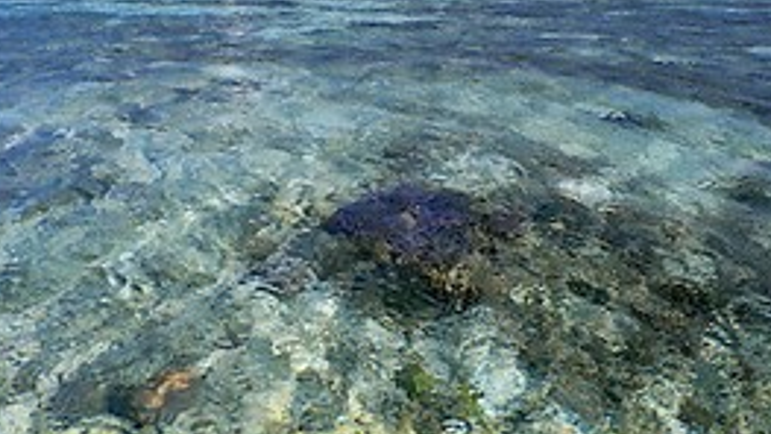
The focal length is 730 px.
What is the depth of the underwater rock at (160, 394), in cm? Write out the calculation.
Edge pixels: (107, 409), (201, 378)
Real size ~ 39.3 cm
Size in the image = sqrt((201 - 107)**2 + (409 - 378)**2) = 99 px
Distance = focal length * real size / size in the image = 730 * 39.3 / 99 = 289.8 cm
